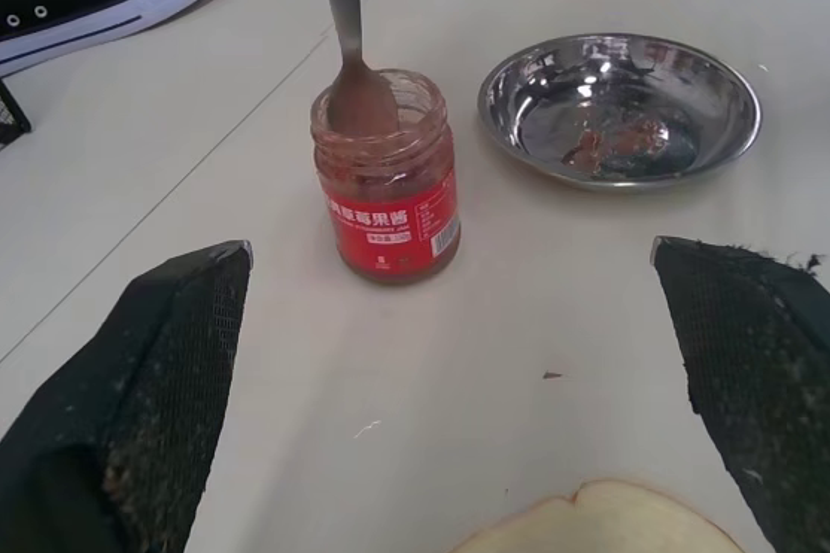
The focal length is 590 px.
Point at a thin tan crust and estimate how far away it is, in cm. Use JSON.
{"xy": [505, 522], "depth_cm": 17.6}
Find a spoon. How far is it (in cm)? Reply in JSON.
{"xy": [364, 109], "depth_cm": 20.9}
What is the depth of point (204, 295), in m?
0.08
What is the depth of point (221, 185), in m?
0.33
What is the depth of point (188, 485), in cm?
7.2
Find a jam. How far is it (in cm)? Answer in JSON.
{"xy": [386, 184], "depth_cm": 21.6}
